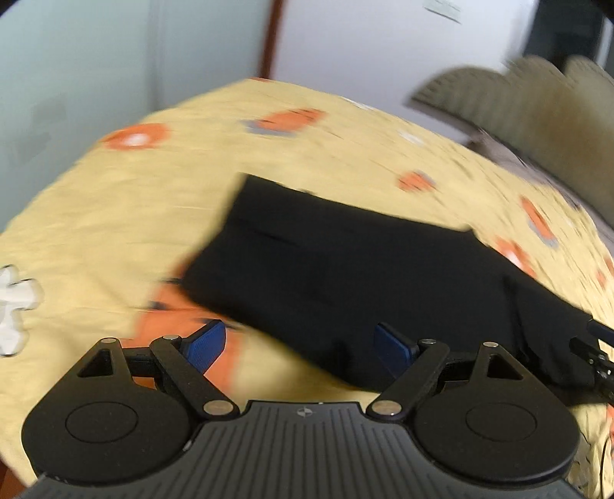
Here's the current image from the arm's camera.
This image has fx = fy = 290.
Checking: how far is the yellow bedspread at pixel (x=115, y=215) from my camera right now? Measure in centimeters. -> 23.7
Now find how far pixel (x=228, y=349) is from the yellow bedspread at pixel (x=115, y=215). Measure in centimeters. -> 17.9
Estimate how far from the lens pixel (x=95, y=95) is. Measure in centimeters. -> 44.5
